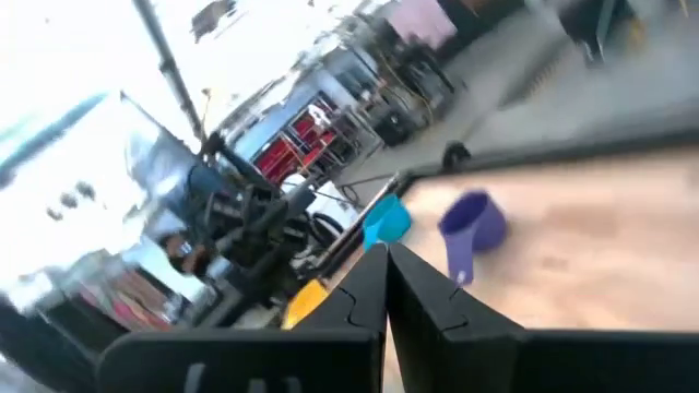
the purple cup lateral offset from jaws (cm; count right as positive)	12.7
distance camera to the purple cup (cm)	40.0
